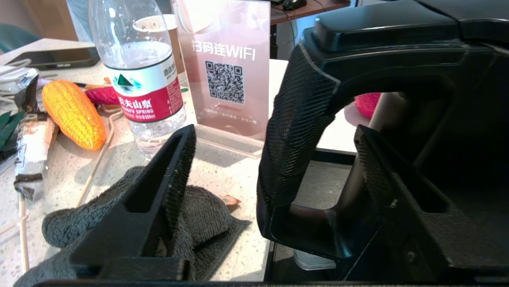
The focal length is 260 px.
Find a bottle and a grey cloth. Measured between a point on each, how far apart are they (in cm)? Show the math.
Bottle: pixel (128, 25), depth ≈ 20.8 cm
Grey cloth: pixel (209, 229), depth ≈ 21.3 cm
Offset across the image ≈ 18.1 cm
Depth offset = 21.3 - 20.8 = 0.5 cm
Straight-line distance = √(offset across the image² + depth offset²) = √(18.1² + 0.5²) = 18.1 cm
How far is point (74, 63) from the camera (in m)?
0.50
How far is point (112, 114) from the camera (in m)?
0.36
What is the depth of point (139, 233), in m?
0.07
